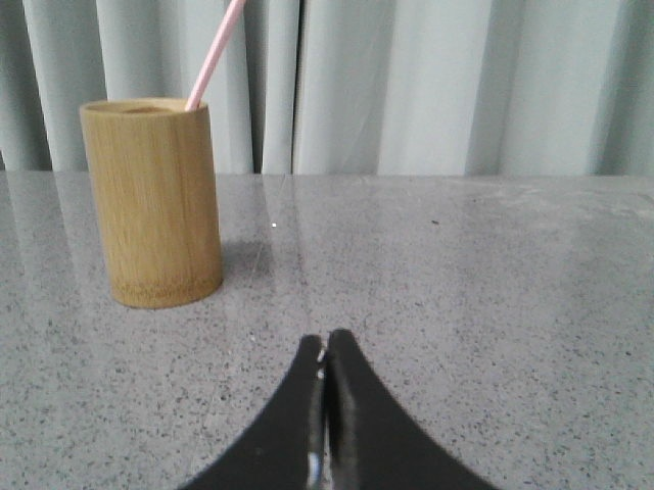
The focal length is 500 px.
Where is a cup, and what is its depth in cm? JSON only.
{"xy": [148, 148], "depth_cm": 29.9}
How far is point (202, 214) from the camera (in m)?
0.334
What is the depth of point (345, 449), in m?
0.072
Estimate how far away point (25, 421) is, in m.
0.242
